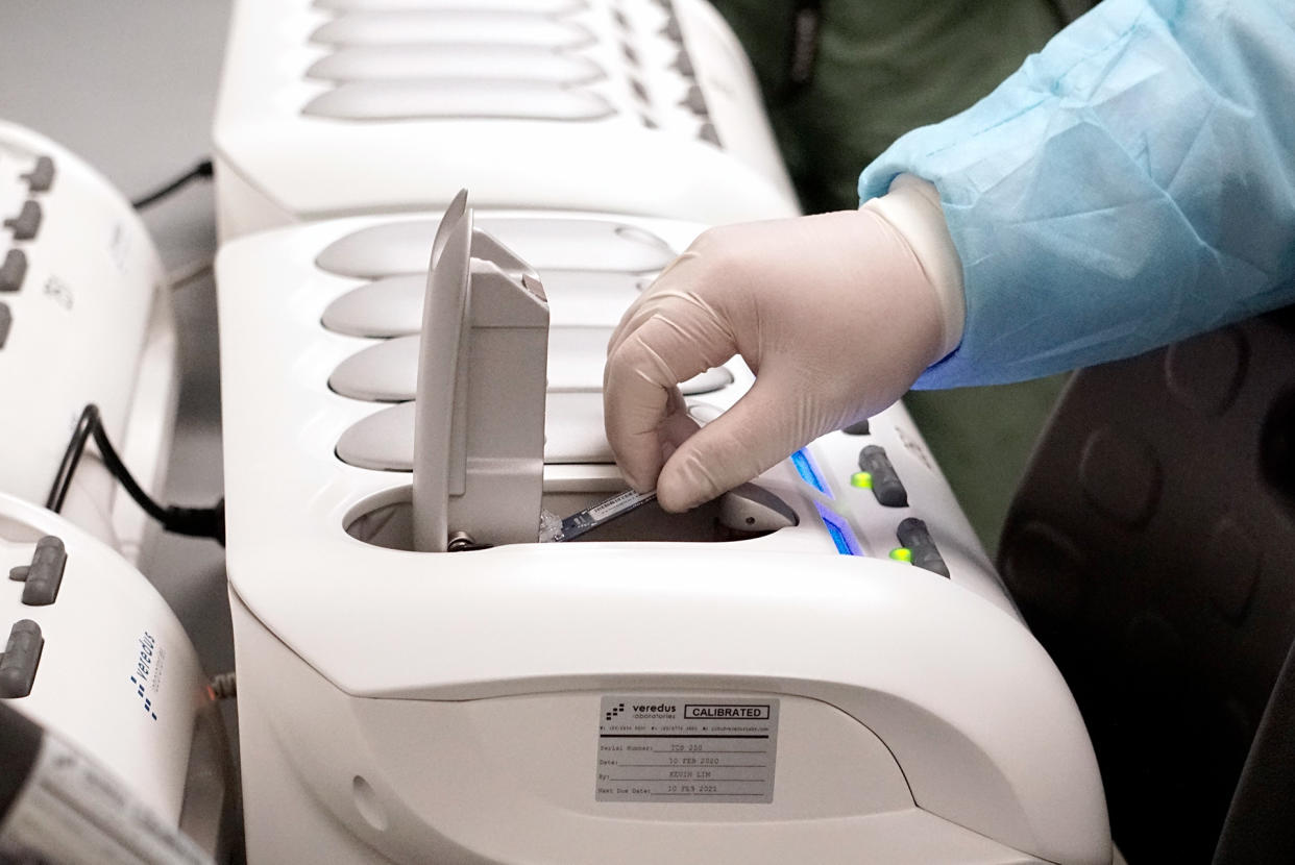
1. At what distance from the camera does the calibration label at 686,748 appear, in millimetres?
It's about 729 mm away.
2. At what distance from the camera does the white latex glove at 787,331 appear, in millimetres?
It's about 765 mm away.
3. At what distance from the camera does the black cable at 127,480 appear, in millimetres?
It's about 935 mm away.
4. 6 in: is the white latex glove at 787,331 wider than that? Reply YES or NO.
NO
